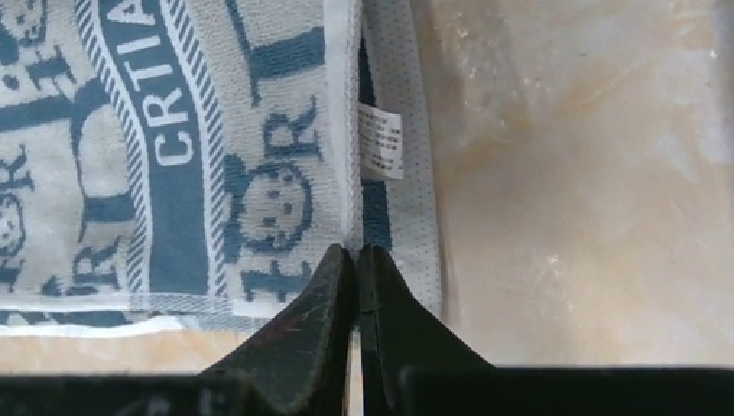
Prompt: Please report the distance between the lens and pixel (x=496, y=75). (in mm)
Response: Approximately 164 mm.

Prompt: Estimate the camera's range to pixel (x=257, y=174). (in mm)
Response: Approximately 190 mm.

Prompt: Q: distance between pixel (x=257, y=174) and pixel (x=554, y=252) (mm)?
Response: Approximately 89 mm.

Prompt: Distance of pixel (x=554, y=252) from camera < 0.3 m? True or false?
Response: True.

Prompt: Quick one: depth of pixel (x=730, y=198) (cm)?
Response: Approximately 15.1 cm.

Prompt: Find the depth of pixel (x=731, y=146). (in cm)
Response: Approximately 14.7 cm.

